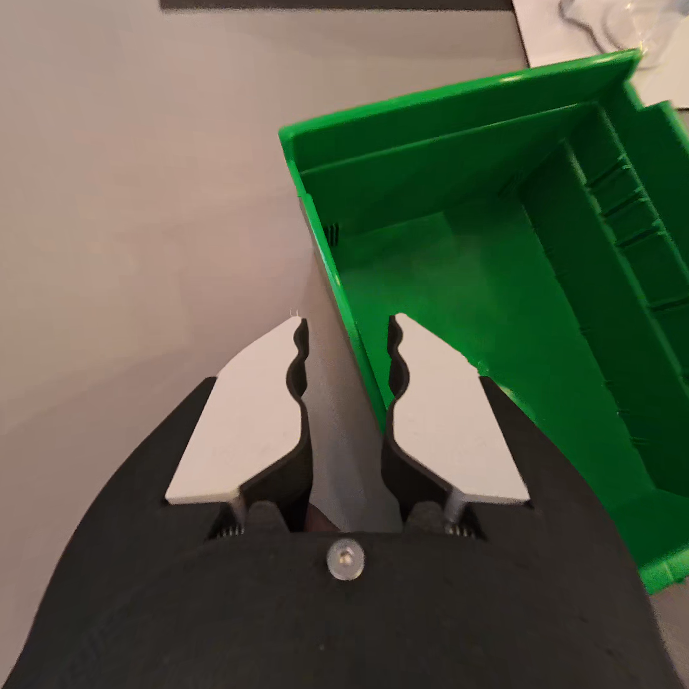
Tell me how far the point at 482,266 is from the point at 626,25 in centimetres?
29.8

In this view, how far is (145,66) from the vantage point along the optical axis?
26.1 cm

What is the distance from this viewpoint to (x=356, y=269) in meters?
0.24

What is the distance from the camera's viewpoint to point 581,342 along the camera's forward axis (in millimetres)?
246

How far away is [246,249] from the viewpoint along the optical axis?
24.2 cm

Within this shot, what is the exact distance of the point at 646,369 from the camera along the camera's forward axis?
21.2 cm

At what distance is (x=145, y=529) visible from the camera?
0.06 m

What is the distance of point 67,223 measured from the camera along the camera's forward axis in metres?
0.24

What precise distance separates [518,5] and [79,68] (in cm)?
40.4

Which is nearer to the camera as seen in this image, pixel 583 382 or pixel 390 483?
pixel 390 483

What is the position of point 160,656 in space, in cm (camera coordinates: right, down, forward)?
(-2.4, 4.0, 4.0)

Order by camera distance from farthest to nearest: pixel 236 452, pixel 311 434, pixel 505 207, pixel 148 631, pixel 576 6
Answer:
1. pixel 576 6
2. pixel 505 207
3. pixel 311 434
4. pixel 236 452
5. pixel 148 631

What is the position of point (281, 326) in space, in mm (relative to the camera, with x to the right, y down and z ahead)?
(-23, -7, 117)

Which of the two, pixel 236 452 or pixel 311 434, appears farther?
pixel 311 434

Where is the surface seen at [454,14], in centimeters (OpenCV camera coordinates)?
(10.7, -31.9, 29.6)

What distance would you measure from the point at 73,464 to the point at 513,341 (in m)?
0.33

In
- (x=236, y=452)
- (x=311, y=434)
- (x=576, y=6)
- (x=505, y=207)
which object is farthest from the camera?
(x=576, y=6)

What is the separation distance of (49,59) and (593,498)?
43.8cm

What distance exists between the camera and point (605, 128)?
194 mm

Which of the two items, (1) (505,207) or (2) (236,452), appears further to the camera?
(1) (505,207)

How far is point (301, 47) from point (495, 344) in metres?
0.31

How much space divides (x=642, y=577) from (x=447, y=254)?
0.770 feet

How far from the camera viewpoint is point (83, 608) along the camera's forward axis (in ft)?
0.16
